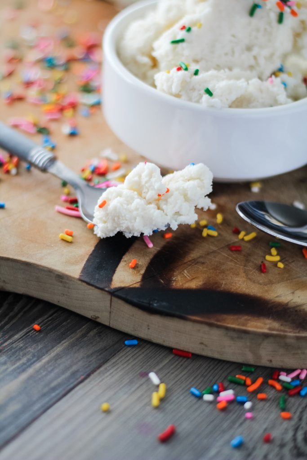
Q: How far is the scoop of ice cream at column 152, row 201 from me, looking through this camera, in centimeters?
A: 38.2 centimetres
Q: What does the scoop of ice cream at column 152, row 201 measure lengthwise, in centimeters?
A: 5.8 centimetres
